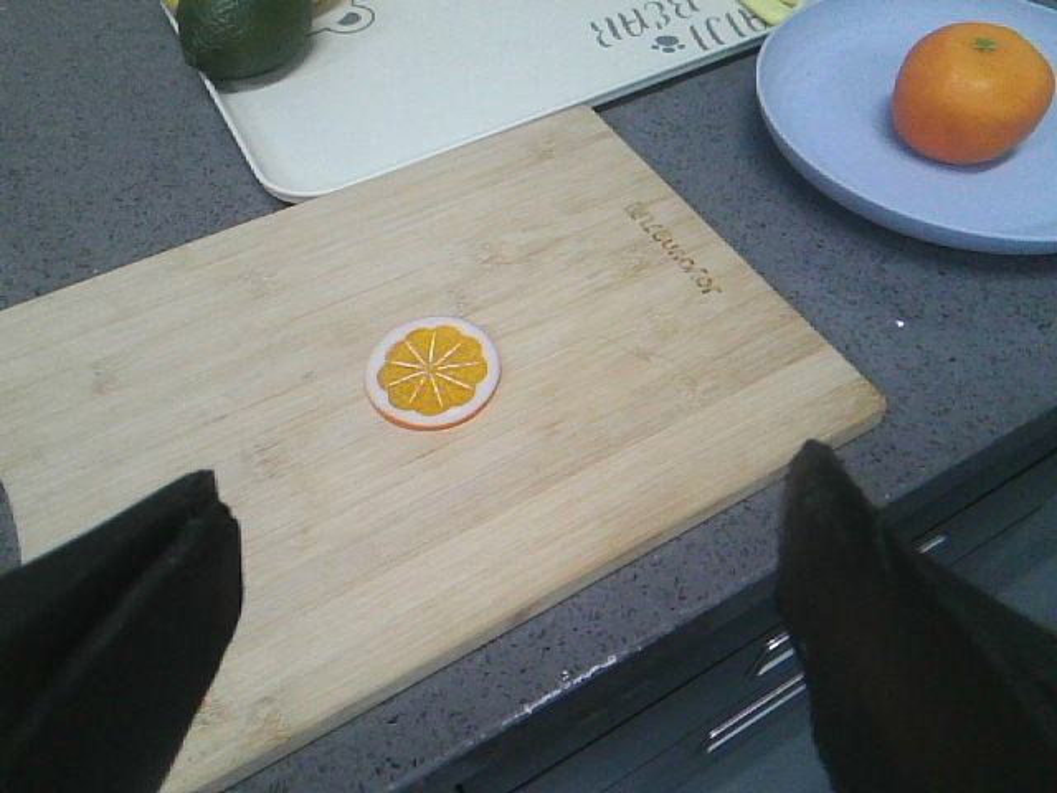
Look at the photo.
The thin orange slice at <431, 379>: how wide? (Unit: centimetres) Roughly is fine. Around 6 centimetres
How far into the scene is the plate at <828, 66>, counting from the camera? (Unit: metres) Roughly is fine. Around 0.48 metres
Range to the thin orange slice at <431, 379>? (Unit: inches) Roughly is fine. Around 14 inches
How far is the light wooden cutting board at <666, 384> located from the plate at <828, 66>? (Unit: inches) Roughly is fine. Around 10 inches
